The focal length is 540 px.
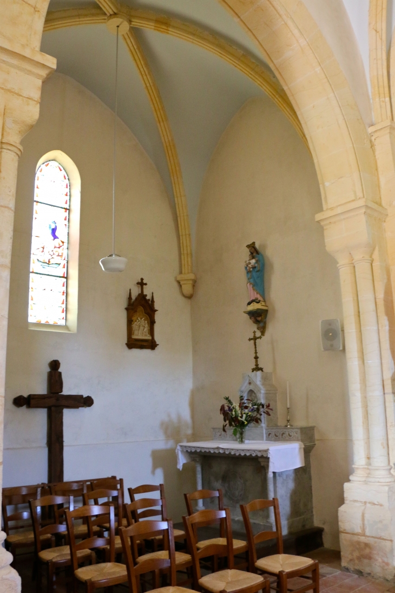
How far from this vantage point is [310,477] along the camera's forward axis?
7.26m

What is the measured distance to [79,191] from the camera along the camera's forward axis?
8758 millimetres

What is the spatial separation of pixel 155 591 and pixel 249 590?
0.66 m

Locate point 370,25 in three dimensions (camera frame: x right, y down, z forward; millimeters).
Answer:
(2126, -3327, 6598)

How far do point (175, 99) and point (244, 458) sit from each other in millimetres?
5867

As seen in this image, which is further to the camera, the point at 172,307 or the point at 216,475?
the point at 172,307

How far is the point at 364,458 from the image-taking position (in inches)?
226

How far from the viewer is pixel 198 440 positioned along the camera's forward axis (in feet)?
30.1

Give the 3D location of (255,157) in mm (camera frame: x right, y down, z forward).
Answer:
(966, -2301, 8914)

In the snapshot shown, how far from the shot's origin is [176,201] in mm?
9820

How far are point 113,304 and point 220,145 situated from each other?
3.48 meters

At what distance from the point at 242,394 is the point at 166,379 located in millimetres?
1805

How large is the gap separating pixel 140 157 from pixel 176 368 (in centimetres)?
386

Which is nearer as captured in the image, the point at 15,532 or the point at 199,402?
the point at 15,532

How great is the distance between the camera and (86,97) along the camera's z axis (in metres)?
9.16

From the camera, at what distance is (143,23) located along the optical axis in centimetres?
764

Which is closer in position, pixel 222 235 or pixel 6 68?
pixel 6 68

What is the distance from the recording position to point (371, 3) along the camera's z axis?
652 cm

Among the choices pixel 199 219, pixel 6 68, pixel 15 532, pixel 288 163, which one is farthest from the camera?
pixel 199 219

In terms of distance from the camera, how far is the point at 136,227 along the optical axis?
9375mm

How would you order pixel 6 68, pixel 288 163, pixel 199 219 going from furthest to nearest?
1. pixel 199 219
2. pixel 288 163
3. pixel 6 68

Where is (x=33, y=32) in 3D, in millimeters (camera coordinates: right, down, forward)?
(-1038, -1666, 3393)

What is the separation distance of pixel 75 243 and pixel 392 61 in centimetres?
522
